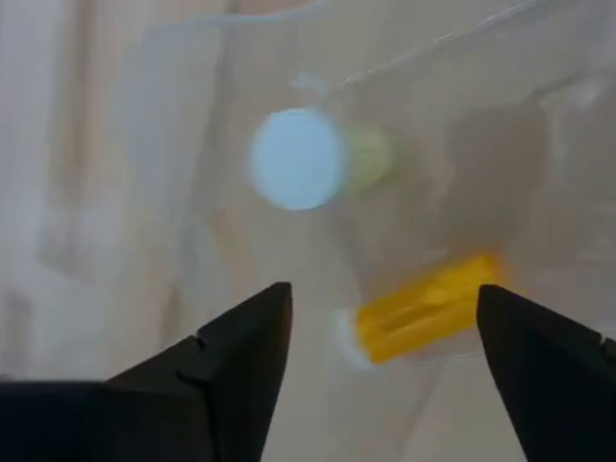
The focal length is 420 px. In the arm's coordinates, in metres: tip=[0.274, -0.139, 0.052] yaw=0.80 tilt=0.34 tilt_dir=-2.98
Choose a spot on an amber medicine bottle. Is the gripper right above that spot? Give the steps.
Amber medicine bottle: pixel (421, 308)
Spot straight below the gripper: (422, 257)
Offset right in the image ≈ 0.002 m
Offset up in the image ≈ -0.016 m
Image right, in the arm's axes = (cos(yaw), sin(yaw)) = (cos(0.80), sin(0.80)) = (0.697, 0.717)
Image up, in the arm's axes = (-sin(yaw), cos(yaw)) = (-0.717, 0.697)
Move = offset right · image right + offset up · image up = 0.002 · (0.697, 0.717) + (-0.016) · (-0.717, 0.697) = (0.013, -0.010) m
Goal = tip + move = (0.274, -0.139) + (0.013, -0.010) = (0.287, -0.149) m
Distance to move = √(0.013² + (-0.010)²) = 0.016 m
Lined up (within 0.02 m)? 0.016 < 0.02, so yes
